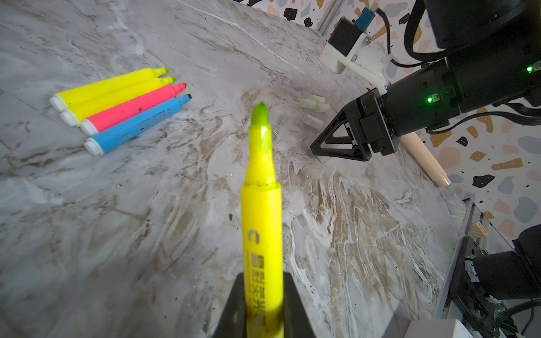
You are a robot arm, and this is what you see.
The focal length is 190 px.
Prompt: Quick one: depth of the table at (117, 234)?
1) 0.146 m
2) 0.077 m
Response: 1

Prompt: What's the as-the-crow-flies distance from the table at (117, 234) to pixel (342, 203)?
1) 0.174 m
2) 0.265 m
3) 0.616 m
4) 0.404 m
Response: 2

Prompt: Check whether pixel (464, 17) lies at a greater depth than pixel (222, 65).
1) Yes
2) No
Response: 2

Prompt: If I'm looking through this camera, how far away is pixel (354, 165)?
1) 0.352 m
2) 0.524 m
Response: 1

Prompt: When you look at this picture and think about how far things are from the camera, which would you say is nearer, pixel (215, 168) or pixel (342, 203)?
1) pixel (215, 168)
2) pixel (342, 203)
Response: 1

